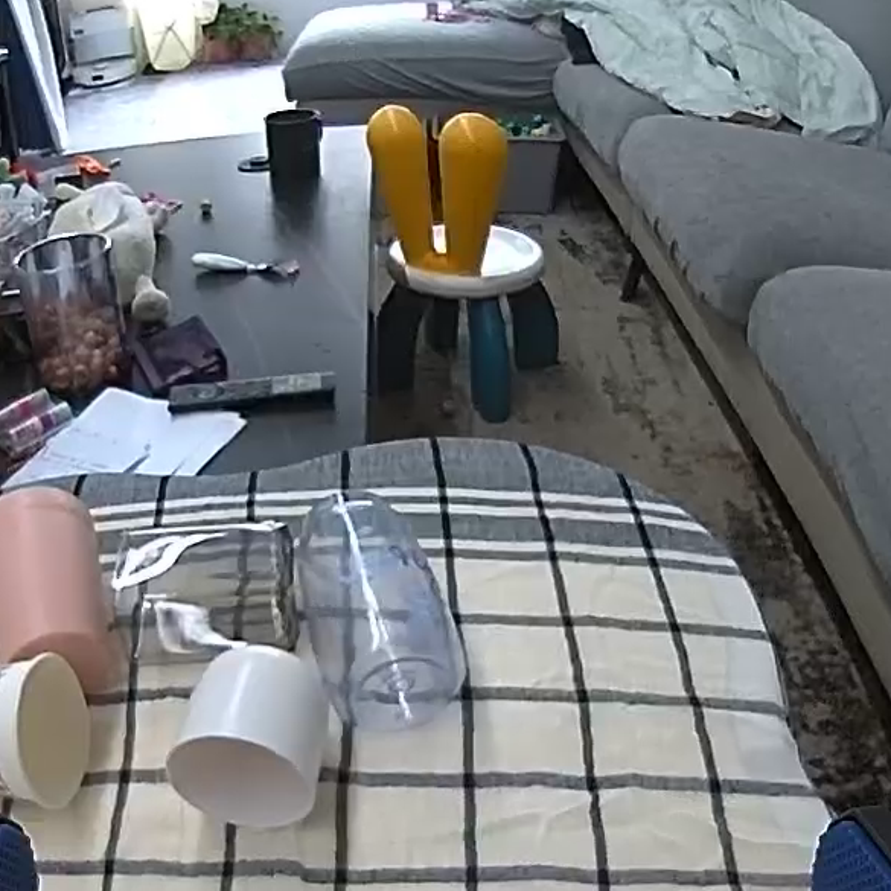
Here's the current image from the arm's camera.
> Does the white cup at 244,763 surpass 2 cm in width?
yes
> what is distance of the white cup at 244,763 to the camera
Close to 39.1 cm.
